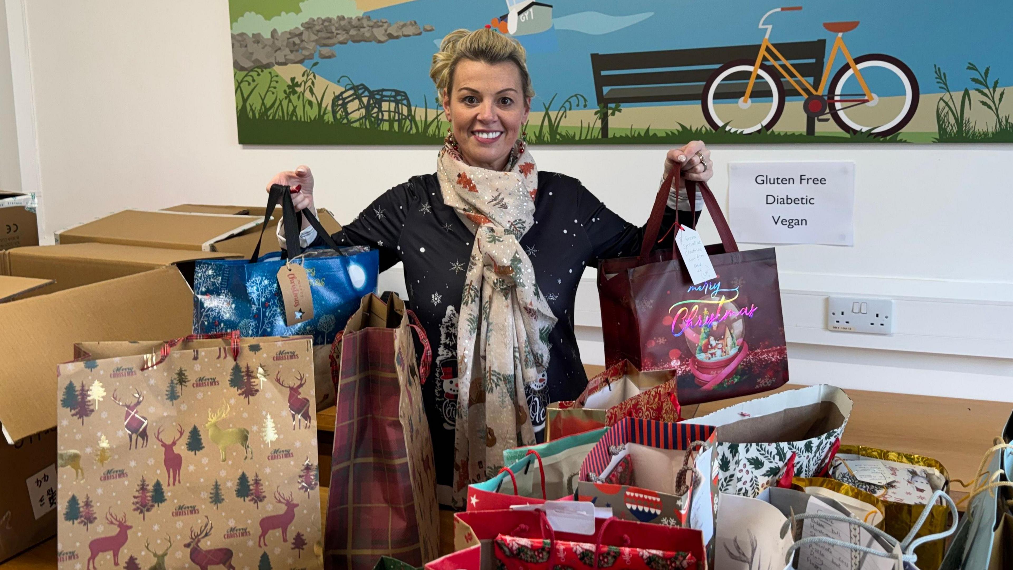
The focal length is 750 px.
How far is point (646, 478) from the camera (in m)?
0.831
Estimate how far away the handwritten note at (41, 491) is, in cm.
119.8
